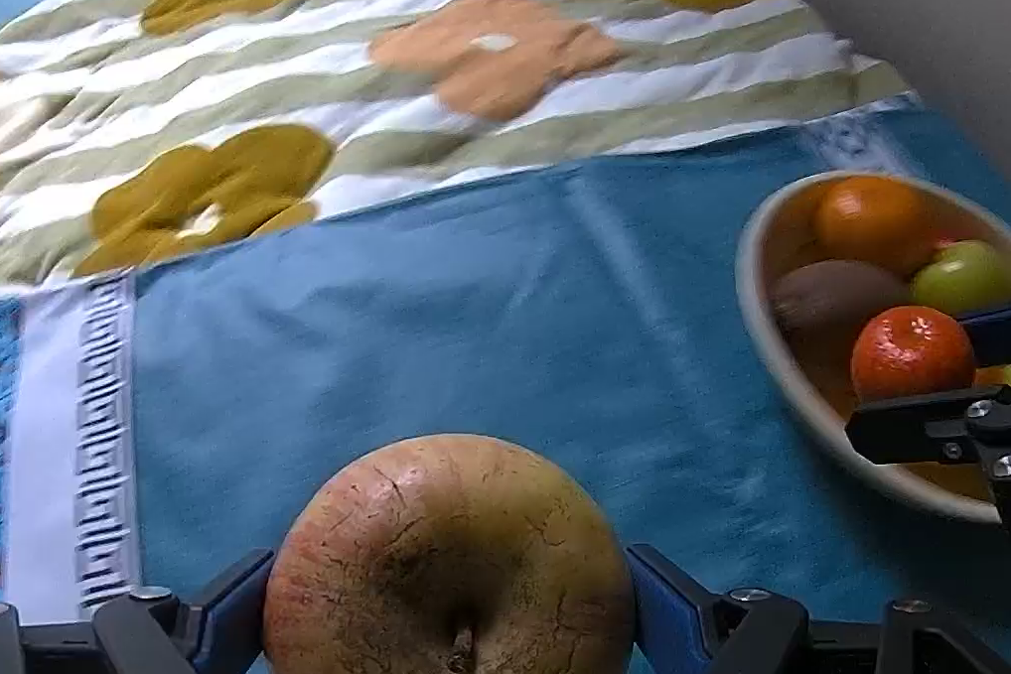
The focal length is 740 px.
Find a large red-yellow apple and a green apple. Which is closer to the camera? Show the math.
Large red-yellow apple: at (450, 599), depth: about 12.0 cm
Green apple: at (968, 276), depth: about 26.6 cm
Comparison: 12.0 < 26.6
Answer: large red-yellow apple
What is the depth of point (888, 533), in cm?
25.3
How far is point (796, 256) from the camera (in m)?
0.329
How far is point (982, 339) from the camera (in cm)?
18.0
